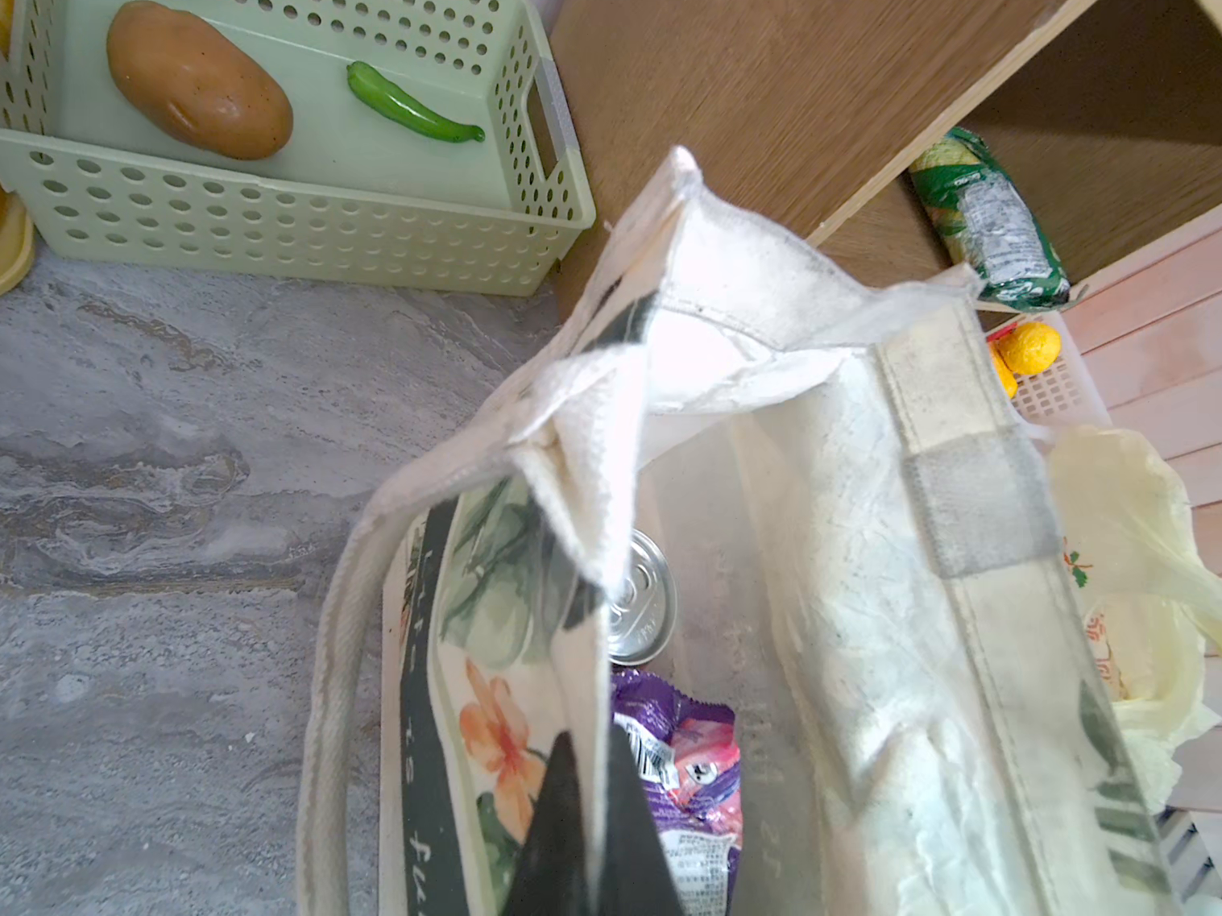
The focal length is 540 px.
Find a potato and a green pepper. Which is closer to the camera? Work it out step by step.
Potato: at (188, 78), depth ≈ 29.1 cm
Green pepper: at (375, 92), depth ≈ 38.3 cm
Comparison: 29.1 < 38.3
Closer: potato
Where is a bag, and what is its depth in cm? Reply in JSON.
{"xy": [875, 648], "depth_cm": 18.4}
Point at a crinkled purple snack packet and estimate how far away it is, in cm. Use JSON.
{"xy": [677, 729], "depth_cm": 20.7}
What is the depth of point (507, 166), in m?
0.434
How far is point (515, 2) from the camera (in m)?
0.404
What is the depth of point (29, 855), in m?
0.201
